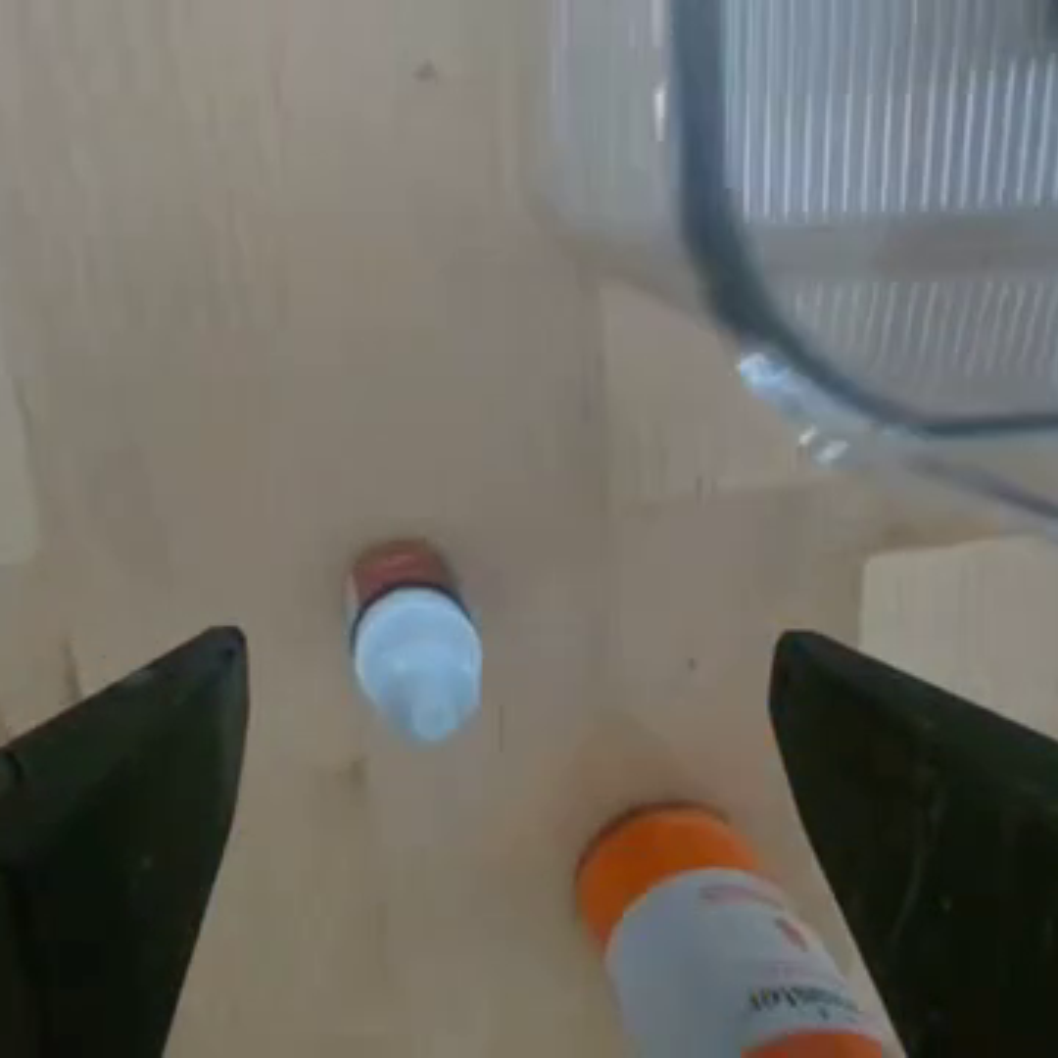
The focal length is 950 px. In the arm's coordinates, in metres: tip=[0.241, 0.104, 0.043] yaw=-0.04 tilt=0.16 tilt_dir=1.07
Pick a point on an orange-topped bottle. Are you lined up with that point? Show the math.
Orange-topped bottle: at (706, 903)
Spot straight below the gripper: (474, 571)
Offset right in the picture ≈ 0.036 m
Offset up in the picture ≈ -0.050 m
Picture right, in the arm's axes = (cos(yaw), sin(yaw)) = (cos(-0.04), sin(-0.04)) = (0.999, -0.040)
Picture up, in the arm's axes = (-sin(yaw), cos(yaw)) = (0.040, 0.999)
Move = offset right × picture right + offset up × picture up = 0.036 × (0.999, -0.040) + (-0.050) × (0.040, 0.999) = (0.034, -0.051) m
Target = tip + move = (0.241, 0.104) + (0.034, -0.051) = (0.275, 0.053) m
Length of the move = √(0.034² + (-0.051)²) = 0.061 m
Lined up (within 0.02 m)? 0.061 ≥ 0.02, so no
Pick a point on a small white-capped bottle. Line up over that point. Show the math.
Small white-capped bottle: at (412, 648)
Spot straight below the gripper: (474, 571)
Offset right in the picture ≈ -0.012 m
Offset up in the picture ≈ -0.001 m
Picture right, in the arm's axes = (cos(yaw), sin(yaw)) = (cos(-0.04), sin(-0.04)) = (0.999, -0.040)
Picture up, in the arm's axes = (-sin(yaw), cos(yaw)) = (0.040, 0.999)
Move = offset right × picture right + offset up × picture up = -0.012 × (0.999, -0.040) + (-0.001) × (0.040, 0.999) = (-0.012, -0.001) m
Target = tip + move = (0.241, 0.104) + (-0.012, -0.001) = (0.229, 0.103) m
Length of the move = √((-0.012)² + (-0.001)²) = 0.012 m
Lined up before moving (within 0.02 m)? 0.012 < 0.02, so yes
